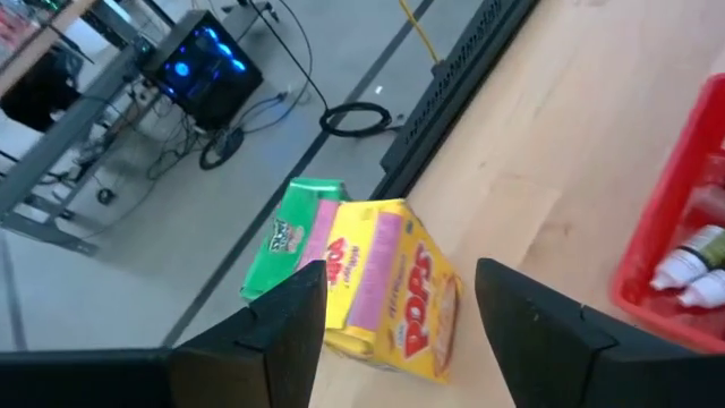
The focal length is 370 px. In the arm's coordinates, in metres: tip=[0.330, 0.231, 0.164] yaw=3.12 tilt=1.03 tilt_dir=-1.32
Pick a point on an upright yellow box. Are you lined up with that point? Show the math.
Upright yellow box: at (390, 288)
Going straight down, the gripper lands at: (489, 376)
Gap right in the image ≈ -0.023 m
Gap up in the image ≈ 0.019 m
Image right, in the arm's axes = (cos(yaw), sin(yaw)) = (cos(3.12), sin(3.12)) = (-1.000, 0.022)
Image up, in the arm's axes = (-sin(yaw), cos(yaw)) = (-0.022, -1.000)
Move = gap right × image right + gap up × image up = -0.023 × (-1.000, 0.022) + 0.019 × (-0.022, -1.000) = (0.023, -0.020) m
Goal = tip + move = (0.330, 0.231) + (0.023, -0.020) = (0.353, 0.211) m
Distance to move = √(0.023² + (-0.020)²) = 0.030 m
Lined up (within 0.02 m)? 0.030 ≥ 0.02, so no
